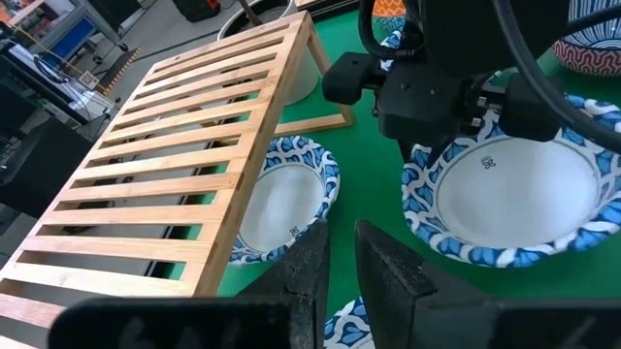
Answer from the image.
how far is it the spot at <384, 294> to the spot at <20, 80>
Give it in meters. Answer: 3.772
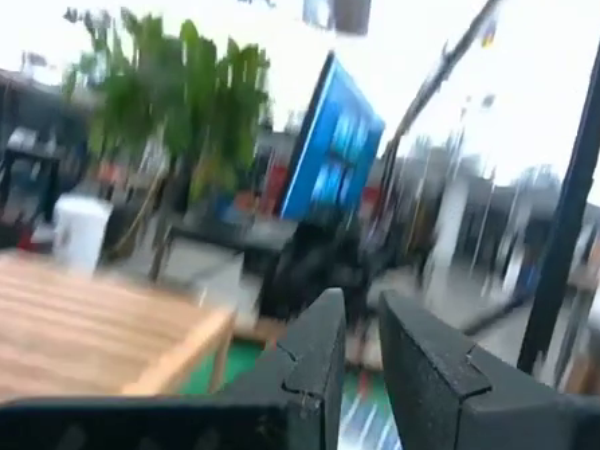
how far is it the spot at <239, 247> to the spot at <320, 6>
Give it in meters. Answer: 2.653
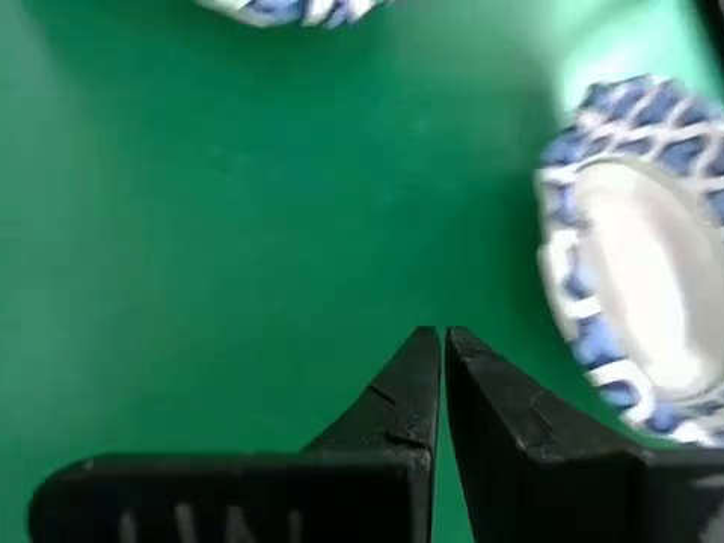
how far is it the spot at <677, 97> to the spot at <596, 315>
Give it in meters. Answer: 0.138
